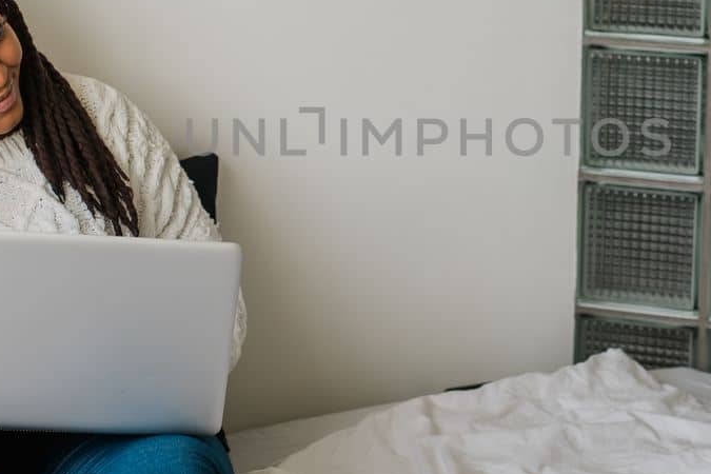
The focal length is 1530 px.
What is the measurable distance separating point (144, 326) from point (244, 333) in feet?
1.73

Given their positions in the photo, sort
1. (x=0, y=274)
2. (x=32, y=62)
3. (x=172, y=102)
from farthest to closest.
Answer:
(x=172, y=102) > (x=32, y=62) > (x=0, y=274)

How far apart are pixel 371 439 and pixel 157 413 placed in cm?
47

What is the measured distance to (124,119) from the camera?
82.2 inches

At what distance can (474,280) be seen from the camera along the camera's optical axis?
8.02 feet

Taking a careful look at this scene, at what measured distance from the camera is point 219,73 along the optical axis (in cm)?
234

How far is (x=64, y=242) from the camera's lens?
1.59m

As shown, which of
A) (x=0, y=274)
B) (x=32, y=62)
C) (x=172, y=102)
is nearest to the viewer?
(x=0, y=274)

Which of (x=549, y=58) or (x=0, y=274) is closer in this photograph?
(x=0, y=274)

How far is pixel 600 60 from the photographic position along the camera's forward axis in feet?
7.62

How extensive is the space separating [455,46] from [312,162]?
29 cm

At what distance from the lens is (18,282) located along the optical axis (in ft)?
5.27

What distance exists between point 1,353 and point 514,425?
0.79 meters

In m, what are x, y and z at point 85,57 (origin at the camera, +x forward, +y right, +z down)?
(2.30, -0.40, -0.27)

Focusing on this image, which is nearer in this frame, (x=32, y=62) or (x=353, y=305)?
(x=32, y=62)

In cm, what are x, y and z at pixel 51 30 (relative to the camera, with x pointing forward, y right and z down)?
(228, -45, -31)

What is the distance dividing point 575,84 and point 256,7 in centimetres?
50

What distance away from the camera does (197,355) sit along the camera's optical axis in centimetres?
169

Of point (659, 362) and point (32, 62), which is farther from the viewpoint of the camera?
point (659, 362)

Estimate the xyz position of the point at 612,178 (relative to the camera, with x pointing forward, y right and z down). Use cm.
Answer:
(236, 40, -9)

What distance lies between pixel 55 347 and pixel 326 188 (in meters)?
0.82

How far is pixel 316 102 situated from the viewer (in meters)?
2.36

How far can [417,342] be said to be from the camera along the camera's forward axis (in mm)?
2474
